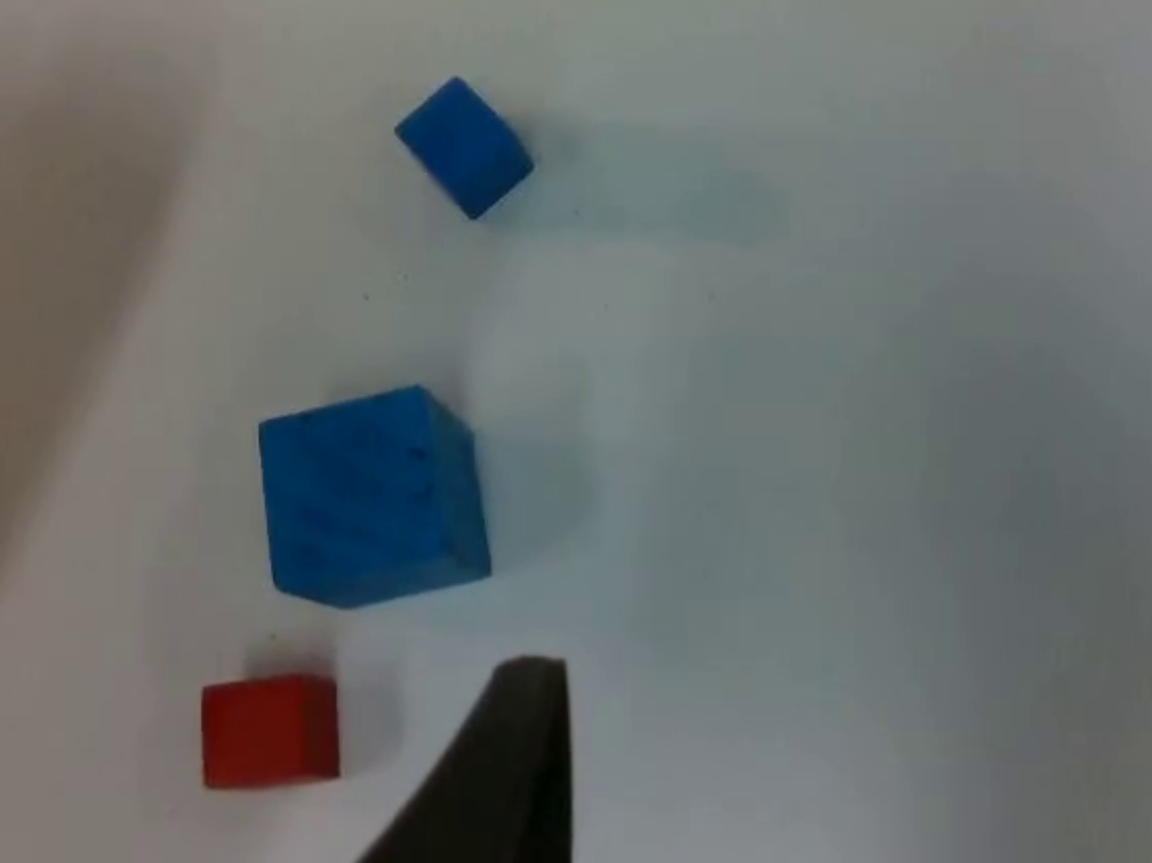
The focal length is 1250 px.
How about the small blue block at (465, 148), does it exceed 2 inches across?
No

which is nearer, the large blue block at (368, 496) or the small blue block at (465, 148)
large blue block

